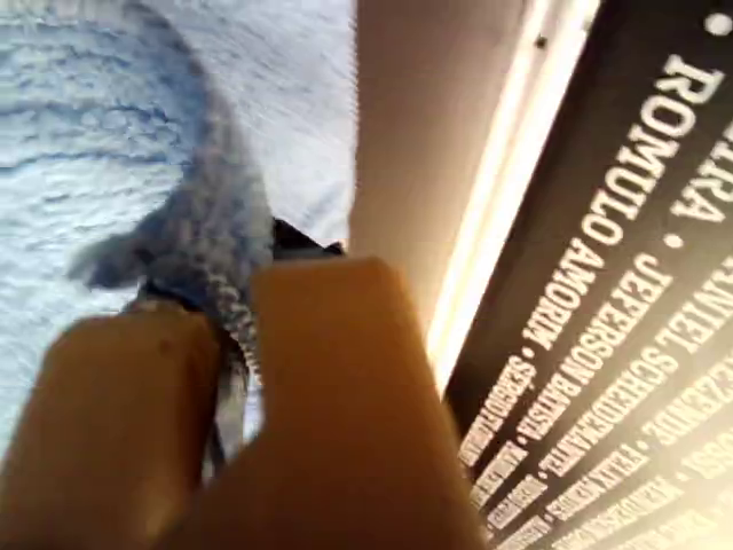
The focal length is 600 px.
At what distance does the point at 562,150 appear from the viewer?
0.40m

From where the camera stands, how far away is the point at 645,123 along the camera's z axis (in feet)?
1.17

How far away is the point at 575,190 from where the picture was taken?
0.42 meters

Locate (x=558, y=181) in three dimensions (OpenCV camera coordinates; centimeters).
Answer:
(15.3, -7.2, 42.4)

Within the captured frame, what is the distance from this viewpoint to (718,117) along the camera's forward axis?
12.92 inches

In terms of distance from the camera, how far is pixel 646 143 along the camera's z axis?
365 mm

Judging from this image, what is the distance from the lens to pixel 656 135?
14.04 inches

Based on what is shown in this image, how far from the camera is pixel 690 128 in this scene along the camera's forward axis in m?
0.34

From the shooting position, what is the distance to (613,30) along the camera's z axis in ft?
1.08

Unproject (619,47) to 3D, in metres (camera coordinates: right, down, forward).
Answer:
(0.155, -0.132, 0.333)

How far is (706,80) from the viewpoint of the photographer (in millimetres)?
320

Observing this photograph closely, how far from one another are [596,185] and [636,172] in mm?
30

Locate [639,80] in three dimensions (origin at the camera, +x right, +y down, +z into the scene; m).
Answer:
(0.170, -0.116, 0.341)
